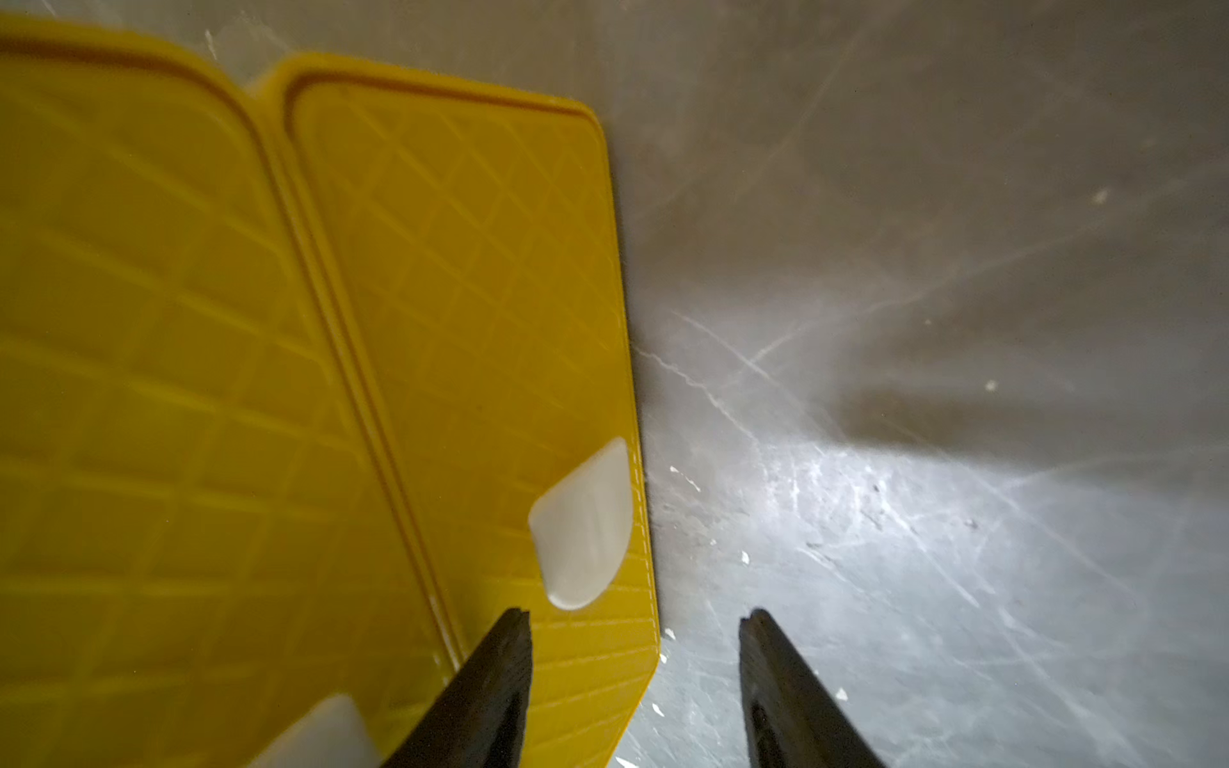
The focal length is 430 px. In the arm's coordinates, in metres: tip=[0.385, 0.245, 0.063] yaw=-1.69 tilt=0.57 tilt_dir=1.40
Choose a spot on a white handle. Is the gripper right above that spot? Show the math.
White handle: pixel (584, 525)
Going straight down, the gripper lands at: (720, 492)
Offset right in the image: about -0.025 m
Offset up in the image: about 0.004 m
Image right, in the arm's axes = (cos(yaw), sin(yaw)) = (cos(-1.69), sin(-1.69)) = (-0.119, -0.993)
Image up, in the arm's axes = (-sin(yaw), cos(yaw)) = (0.993, -0.119)
Move = offset right * image right + offset up * image up = -0.025 * (-0.119, -0.993) + 0.004 * (0.993, -0.119) = (0.007, 0.024) m
Goal = tip + move = (0.385, 0.245) + (0.007, 0.024) = (0.392, 0.269) m
Distance to move = sqrt(0.007^2 + 0.024^2) = 0.025 m
Lined up (within 0.02 m)? 0.025 >= 0.02, so no
